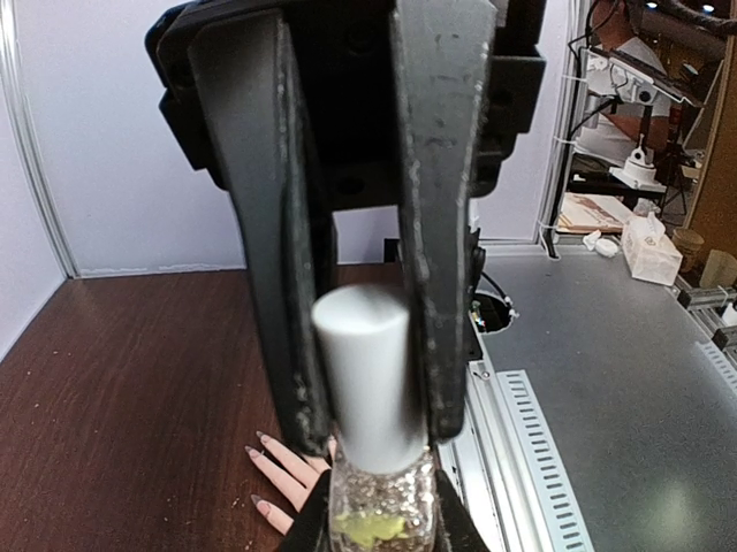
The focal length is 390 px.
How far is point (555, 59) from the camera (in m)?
0.524
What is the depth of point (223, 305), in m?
0.577
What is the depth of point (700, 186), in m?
2.102
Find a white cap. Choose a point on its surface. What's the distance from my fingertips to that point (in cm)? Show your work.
Where the fingertips would meet: pixel (382, 488), depth ≈ 9.3 cm
White cap: pixel (362, 321), depth ≈ 5.2 cm
Forward = object depth - fingertip depth = 5.2 - 9.3 = -4.1 cm
Right of the fingertips ≈ -0.3 cm
Down from the fingertips ≈ -4.8 cm
Distance = sqrt(forward^2 + right^2 + down^2) = sqrt((-4.1)^2 + (-0.3)^2 + (-4.8)^2) = 6.3 cm
